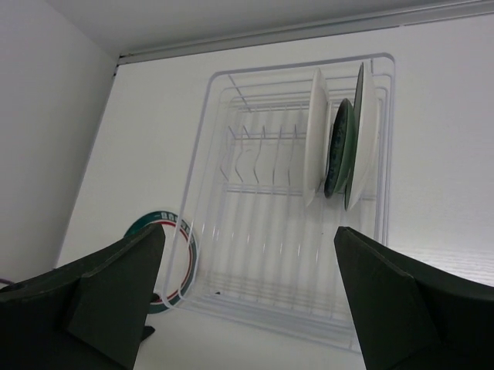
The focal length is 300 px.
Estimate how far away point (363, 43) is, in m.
0.579
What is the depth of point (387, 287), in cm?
9.2
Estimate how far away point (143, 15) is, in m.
0.741
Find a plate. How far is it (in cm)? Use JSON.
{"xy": [314, 161], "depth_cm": 38.0}
